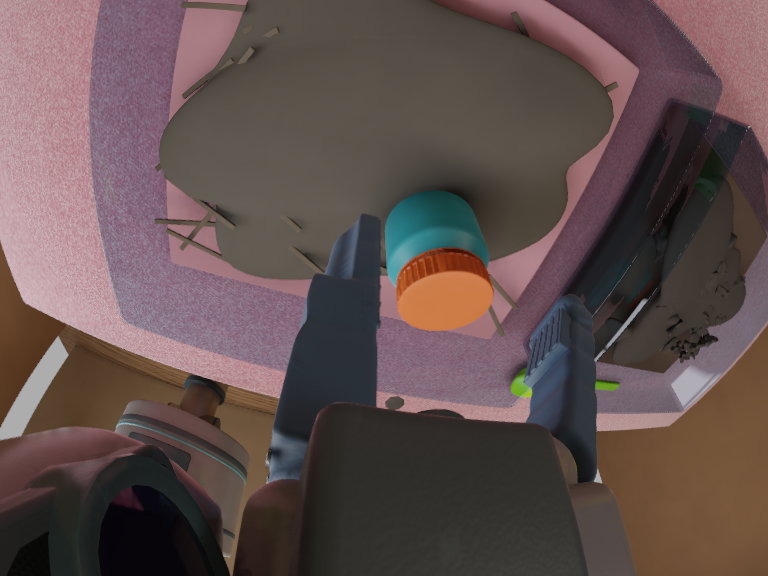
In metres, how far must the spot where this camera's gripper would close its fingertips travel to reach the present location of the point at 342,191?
0.13

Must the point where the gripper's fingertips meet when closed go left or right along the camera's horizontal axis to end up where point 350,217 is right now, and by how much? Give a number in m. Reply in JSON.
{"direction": "left", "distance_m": 0.026}

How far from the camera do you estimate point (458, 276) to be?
0.682 ft

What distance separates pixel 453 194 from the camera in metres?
0.26

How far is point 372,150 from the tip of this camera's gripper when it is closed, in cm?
12.3

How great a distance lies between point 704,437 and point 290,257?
2.52 metres

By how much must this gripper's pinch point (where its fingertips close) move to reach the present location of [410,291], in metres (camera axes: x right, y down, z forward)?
(0.023, 0.021, 0.068)

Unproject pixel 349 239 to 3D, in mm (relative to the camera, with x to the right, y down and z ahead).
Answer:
(-14, -19, 127)

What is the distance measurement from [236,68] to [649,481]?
2840mm

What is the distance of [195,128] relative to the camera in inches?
8.46

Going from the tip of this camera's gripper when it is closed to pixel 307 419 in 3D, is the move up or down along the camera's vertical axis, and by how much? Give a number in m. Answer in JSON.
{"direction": "down", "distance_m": 0.044}

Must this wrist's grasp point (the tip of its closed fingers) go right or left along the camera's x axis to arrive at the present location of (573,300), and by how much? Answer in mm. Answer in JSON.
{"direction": "right", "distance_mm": 95}

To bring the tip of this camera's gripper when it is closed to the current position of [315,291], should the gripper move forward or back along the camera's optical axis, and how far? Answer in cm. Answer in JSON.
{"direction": "back", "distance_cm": 6.4}

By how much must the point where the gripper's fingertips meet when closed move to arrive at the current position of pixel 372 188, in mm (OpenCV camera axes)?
(-4, -64, 109)

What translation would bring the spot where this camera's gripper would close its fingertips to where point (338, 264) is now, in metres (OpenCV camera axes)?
(-0.011, 0.010, -0.034)

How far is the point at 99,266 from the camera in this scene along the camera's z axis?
0.39 meters

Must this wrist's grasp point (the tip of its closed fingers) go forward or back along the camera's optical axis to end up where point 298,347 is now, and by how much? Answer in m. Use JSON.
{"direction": "back", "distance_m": 0.080}

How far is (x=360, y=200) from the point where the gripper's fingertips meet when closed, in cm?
13.1

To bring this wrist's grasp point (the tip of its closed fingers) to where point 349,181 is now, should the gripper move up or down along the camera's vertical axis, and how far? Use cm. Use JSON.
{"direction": "up", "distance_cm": 6.9}

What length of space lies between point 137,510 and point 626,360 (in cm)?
61.4
